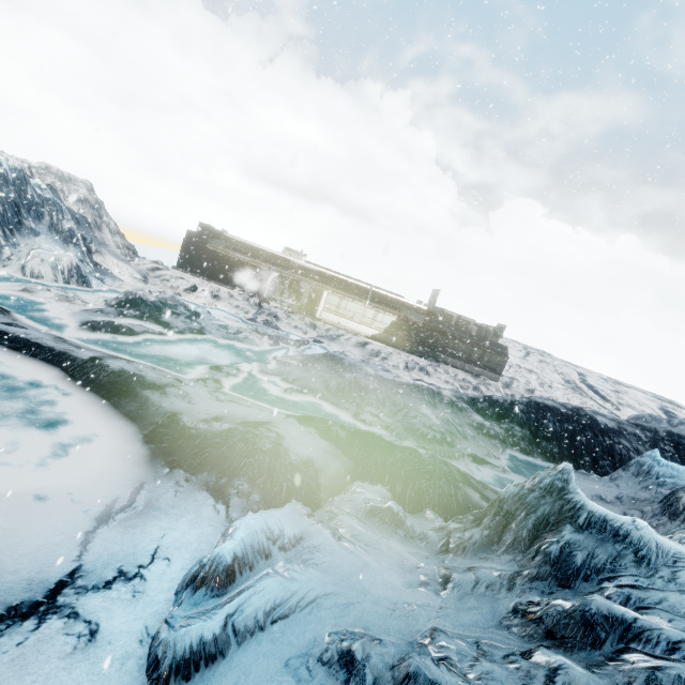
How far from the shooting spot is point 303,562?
215 inches

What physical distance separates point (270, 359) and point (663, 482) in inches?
678

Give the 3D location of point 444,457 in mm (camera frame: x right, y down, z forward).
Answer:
(4008, 4512, 13430)

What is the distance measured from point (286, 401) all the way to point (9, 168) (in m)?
22.7

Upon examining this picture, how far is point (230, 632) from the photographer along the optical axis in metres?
4.28

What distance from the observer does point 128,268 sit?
25.0 m

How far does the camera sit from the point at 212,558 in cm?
504

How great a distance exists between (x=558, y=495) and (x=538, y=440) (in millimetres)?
15763

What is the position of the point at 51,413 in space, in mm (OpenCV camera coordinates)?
(-6940, 1700, 8180)

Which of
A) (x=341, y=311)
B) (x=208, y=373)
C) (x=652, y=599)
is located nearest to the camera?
(x=652, y=599)

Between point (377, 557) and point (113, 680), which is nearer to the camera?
point (113, 680)

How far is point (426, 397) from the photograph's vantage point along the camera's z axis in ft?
56.5

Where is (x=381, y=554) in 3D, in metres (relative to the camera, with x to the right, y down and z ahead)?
(0.67, 3.66, 5.89)

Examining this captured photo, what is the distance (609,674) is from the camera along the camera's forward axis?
10.9 ft

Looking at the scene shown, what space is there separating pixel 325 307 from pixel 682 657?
98.5 ft

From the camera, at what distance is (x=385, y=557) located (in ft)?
19.2

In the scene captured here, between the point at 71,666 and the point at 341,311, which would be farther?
the point at 341,311

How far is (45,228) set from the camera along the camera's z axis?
68.3 ft

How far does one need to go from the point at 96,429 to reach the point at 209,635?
19.4 ft

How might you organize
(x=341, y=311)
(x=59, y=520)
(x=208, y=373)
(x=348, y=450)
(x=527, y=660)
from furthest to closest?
(x=341, y=311) > (x=208, y=373) > (x=348, y=450) > (x=59, y=520) > (x=527, y=660)

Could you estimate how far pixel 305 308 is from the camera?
106 feet

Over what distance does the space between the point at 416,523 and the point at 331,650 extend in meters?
3.68

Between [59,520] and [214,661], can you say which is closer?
[214,661]
